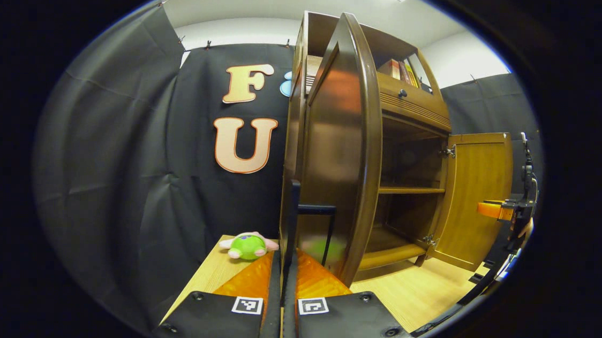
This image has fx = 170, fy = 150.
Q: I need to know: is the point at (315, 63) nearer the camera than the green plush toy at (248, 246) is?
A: yep
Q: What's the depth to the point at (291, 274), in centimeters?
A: 8.6 cm
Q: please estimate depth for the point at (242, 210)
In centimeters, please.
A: 81.1 cm
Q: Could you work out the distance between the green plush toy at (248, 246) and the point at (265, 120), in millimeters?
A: 621 mm
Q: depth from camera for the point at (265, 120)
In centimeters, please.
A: 76.6 cm
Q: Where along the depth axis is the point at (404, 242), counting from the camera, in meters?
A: 0.569 m
